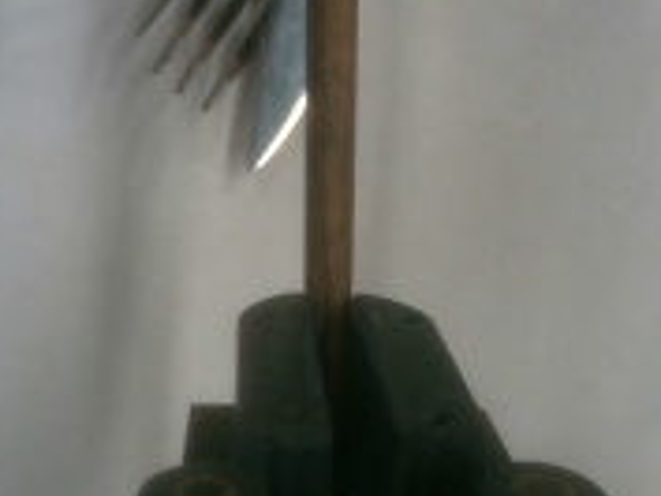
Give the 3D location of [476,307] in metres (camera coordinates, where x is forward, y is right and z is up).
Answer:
(0.178, 0.031, -0.013)

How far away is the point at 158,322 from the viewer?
0.156 meters

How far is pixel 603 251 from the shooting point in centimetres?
18.9

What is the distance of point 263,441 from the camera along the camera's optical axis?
0.222ft

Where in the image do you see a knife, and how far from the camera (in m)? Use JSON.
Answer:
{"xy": [278, 91], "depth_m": 0.164}

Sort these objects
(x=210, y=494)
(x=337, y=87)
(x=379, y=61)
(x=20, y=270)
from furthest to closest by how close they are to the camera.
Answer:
(x=379, y=61) > (x=20, y=270) > (x=337, y=87) > (x=210, y=494)

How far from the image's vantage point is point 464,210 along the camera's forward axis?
178 millimetres

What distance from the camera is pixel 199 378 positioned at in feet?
0.518

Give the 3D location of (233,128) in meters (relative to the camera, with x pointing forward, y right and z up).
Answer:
(0.162, -0.020, 0.023)

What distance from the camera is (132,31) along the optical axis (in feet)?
0.513

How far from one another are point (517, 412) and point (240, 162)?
8.1 cm

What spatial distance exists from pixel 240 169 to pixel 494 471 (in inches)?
4.11

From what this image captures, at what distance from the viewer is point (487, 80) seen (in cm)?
18.1

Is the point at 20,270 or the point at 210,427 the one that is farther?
the point at 20,270

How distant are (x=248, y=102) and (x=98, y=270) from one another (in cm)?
4.4

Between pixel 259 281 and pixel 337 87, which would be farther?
pixel 259 281

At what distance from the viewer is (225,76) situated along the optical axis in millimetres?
161

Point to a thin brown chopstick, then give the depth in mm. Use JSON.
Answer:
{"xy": [326, 139], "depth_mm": 87}
